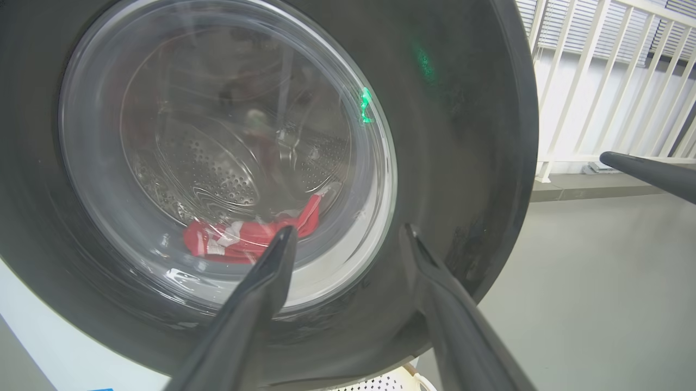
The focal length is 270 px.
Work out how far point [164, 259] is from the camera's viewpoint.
316mm

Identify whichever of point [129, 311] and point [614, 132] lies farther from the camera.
Point [614, 132]

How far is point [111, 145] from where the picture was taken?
270mm

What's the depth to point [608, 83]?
1251mm

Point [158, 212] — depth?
329mm

